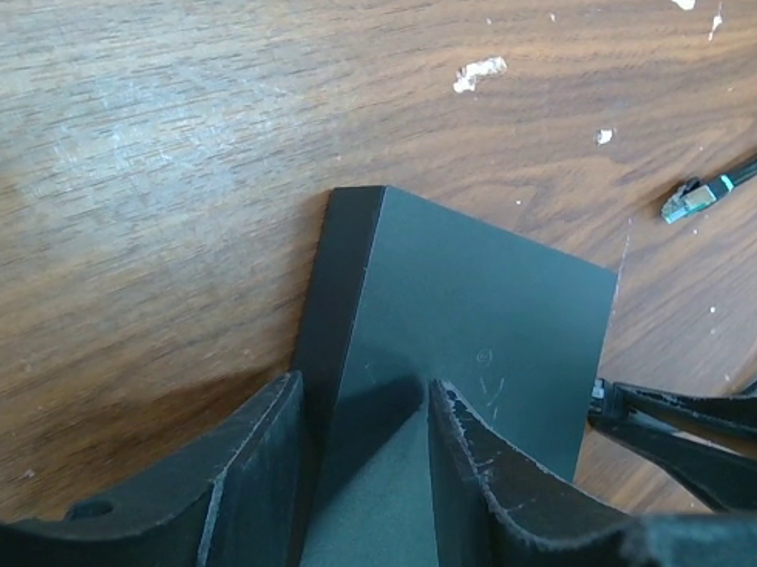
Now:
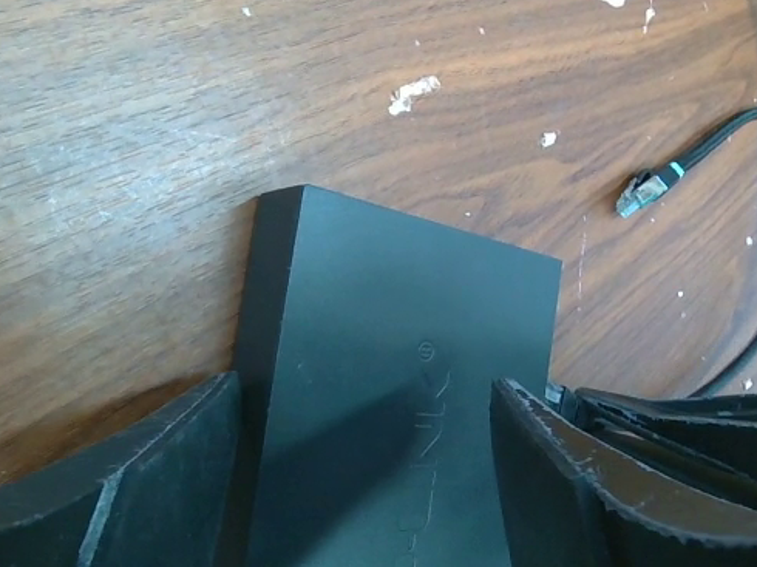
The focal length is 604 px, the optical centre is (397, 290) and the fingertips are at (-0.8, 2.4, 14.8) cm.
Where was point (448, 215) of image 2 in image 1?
[499, 201]
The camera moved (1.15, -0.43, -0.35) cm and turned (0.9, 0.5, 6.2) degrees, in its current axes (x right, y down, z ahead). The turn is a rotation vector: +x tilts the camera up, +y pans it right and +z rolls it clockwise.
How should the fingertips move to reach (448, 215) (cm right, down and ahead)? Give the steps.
Same point in image 1: (499, 201)
Lens distortion: small
Without the rotation = (499, 201) rotated by (-0.9, -0.5, -6.2) degrees = (484, 201)
Parallax in x = 484 - 448 = 36 px
Pixels from centre = 484 - 397 = 87 px
Depth = (focal length × move right - pixels from centre × move ahead) / parallax = (604 × 1.15 - 87 × (-0.35)) / 36 = (694.6 - (-30.45)) / 36 = 725.05 / 36 = 20.1 cm
Right of the camera = (x - centre x) × depth / focal length = (448 - 397) × 20.1 / 604 = 1.7 cm
Down from the camera = (y - centre y) × depth / focal length = (215 - 290) × 20.1 / 604 = -2.5 cm
From the fingertips = (right, down, depth) - fingertips = (1.7, -2.5, 20.1) - (-0.8, 2.4, 14.8) = (2.5, -4.9, 5.3) cm
Is that point where the fingertips would close? no
